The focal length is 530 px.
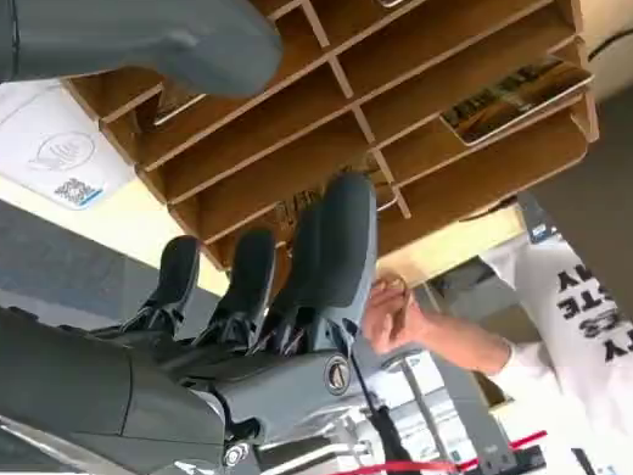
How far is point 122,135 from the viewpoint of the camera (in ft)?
0.777

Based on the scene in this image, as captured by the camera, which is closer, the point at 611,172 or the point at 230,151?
the point at 230,151

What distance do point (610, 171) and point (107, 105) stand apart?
386 millimetres

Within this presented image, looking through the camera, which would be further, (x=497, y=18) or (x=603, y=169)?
(x=603, y=169)

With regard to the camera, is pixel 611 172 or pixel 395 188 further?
pixel 611 172

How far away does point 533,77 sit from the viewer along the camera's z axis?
236 mm

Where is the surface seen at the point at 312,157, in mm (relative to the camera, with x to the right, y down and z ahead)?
(-3, -40, 269)

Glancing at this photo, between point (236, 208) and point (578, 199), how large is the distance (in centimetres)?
30.1

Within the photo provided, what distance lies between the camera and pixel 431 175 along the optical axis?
290mm

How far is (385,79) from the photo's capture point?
24.2 centimetres

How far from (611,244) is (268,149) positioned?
0.281 m

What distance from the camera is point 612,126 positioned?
46.1 centimetres

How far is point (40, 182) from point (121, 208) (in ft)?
0.273

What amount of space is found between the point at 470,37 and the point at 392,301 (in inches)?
18.24

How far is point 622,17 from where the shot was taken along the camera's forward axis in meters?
0.402

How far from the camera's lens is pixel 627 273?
372 millimetres

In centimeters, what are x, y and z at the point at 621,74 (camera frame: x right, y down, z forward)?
(25.7, -13.7, 46.3)

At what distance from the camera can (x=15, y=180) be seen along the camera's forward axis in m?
0.306

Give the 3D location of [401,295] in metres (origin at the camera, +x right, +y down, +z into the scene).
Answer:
(0.105, 0.073, 0.668)

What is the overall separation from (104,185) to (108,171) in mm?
16

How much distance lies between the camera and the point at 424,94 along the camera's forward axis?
25.6cm
